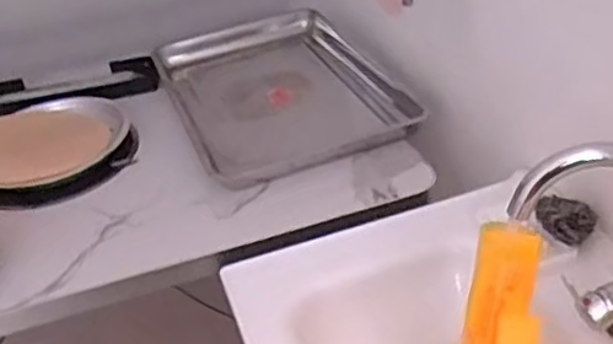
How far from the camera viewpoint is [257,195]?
110.7cm

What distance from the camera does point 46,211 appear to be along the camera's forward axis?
3.565ft

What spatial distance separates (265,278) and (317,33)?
2.609 ft

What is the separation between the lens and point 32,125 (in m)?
1.285

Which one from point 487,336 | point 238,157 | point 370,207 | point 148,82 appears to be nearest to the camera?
point 487,336

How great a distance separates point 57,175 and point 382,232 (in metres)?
0.597

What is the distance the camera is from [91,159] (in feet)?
4.019

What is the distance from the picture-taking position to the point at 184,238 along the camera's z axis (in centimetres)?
103.7

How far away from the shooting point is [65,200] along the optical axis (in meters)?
1.121

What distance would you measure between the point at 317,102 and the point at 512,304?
0.716 metres

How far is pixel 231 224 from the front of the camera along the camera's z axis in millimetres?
1047

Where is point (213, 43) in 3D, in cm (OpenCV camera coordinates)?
(-21.2, -29.1, 158.5)

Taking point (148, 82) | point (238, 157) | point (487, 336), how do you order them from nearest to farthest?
1. point (487, 336)
2. point (238, 157)
3. point (148, 82)

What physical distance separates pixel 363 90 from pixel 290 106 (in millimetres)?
144

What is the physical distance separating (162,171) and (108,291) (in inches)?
9.46

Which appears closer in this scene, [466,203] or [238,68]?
[466,203]

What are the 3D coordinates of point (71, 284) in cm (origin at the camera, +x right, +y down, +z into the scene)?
(-33.6, 16.1, 99.9)

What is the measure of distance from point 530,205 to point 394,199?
15.90 inches

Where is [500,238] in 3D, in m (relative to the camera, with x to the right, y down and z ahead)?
(0.196, 0.068, 0.709)

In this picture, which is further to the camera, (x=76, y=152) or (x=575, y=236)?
(x=76, y=152)

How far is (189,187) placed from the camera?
1132 millimetres

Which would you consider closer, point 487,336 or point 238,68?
point 487,336

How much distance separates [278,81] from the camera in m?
1.438
